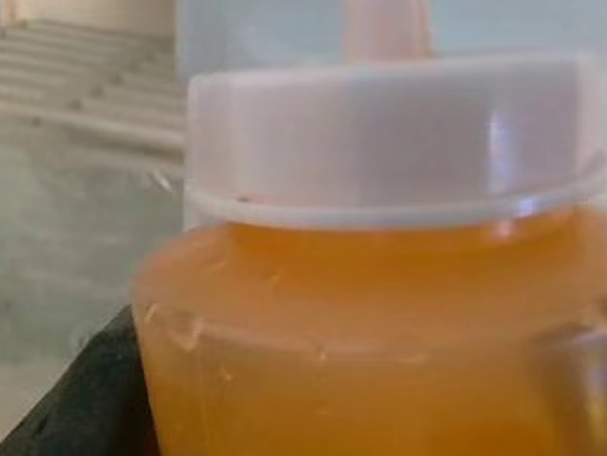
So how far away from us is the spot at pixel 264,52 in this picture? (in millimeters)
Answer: 224
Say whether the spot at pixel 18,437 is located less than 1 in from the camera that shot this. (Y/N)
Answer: N
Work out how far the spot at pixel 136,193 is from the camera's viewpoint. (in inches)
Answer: 20.3
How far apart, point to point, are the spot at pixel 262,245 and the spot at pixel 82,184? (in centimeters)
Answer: 48.6
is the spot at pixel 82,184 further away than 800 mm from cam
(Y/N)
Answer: N
